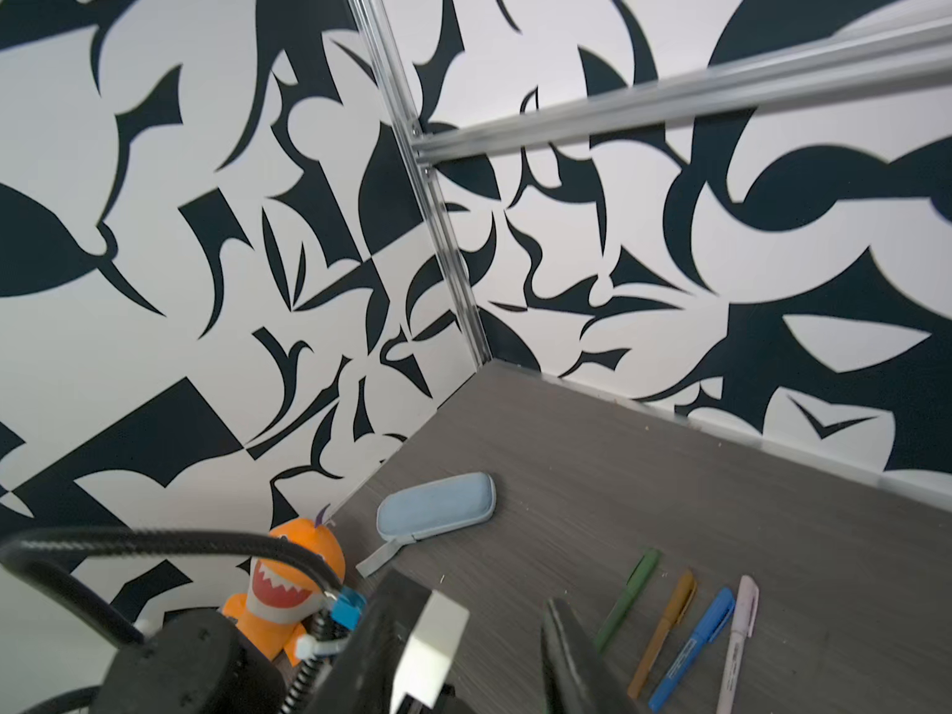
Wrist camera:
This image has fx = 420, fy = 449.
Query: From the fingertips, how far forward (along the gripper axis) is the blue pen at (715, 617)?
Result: ~0.217 m.
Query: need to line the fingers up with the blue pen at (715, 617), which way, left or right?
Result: Right.
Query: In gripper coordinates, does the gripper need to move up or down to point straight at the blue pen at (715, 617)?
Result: Down.
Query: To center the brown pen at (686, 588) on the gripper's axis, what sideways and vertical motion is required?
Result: 0.224 m right, 0.301 m down.
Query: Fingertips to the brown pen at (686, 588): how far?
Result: ~0.450 m.
